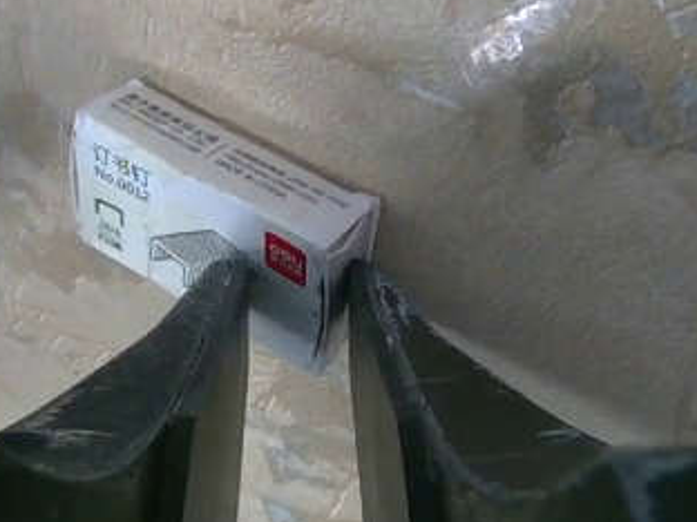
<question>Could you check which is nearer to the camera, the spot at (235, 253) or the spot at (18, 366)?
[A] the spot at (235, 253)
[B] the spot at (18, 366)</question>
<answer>[A]</answer>
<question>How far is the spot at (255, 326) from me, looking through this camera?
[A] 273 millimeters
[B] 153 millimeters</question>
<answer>[B]</answer>
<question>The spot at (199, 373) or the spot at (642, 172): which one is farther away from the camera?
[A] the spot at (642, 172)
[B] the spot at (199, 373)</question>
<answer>[A]</answer>
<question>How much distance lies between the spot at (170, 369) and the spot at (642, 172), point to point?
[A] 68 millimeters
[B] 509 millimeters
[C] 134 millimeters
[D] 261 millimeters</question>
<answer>[A]</answer>
